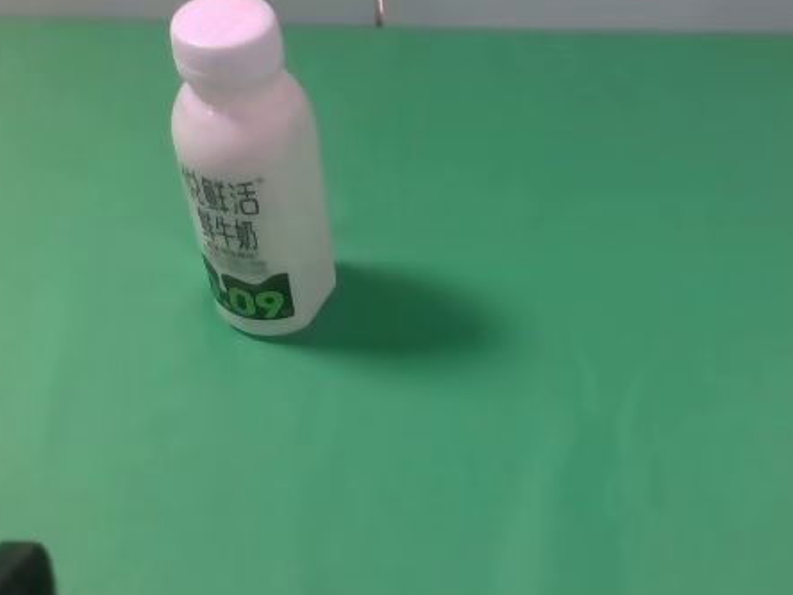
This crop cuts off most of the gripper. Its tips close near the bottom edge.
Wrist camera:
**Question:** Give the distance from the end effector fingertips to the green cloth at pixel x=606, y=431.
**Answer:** The gap from the gripper tips to the green cloth is around 346 millimetres.

